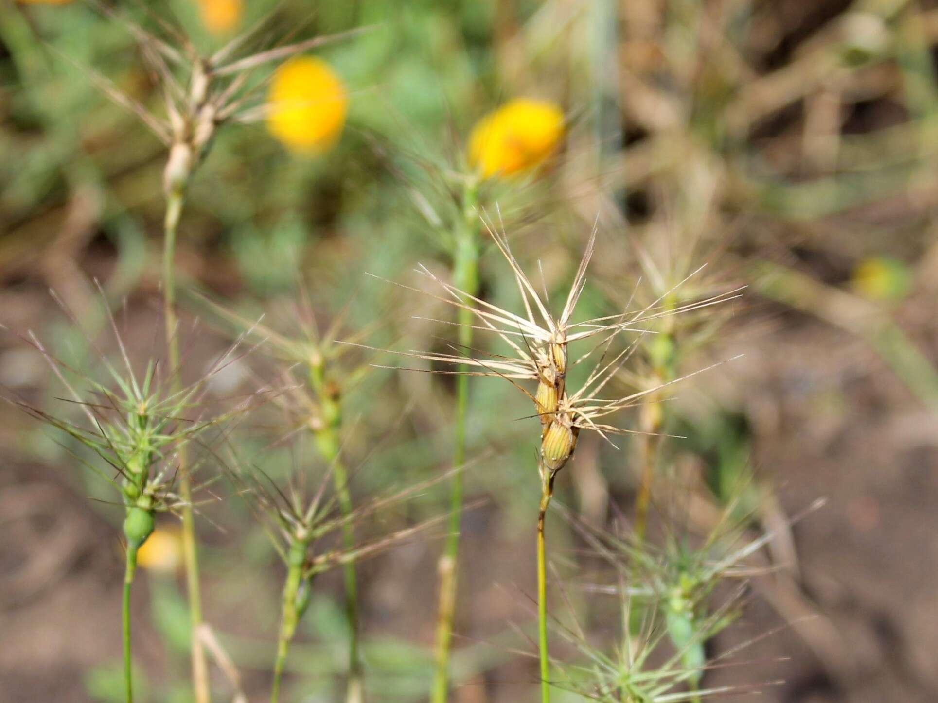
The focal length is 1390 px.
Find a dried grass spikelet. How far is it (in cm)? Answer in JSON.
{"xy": [552, 352], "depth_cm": 17.6}
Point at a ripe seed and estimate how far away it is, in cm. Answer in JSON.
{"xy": [557, 444], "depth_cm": 17.8}
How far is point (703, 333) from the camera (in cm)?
25.0
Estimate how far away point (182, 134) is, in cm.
22.8
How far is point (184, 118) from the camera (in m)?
0.228
